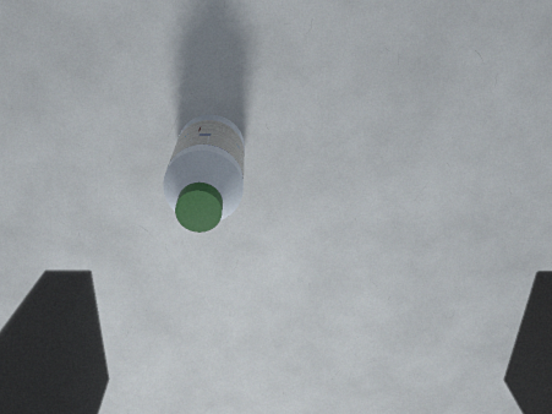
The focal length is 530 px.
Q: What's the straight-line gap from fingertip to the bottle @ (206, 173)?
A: Roughly 10.5 inches.
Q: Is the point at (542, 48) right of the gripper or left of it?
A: Right.
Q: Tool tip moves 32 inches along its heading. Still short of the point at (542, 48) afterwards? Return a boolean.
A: False
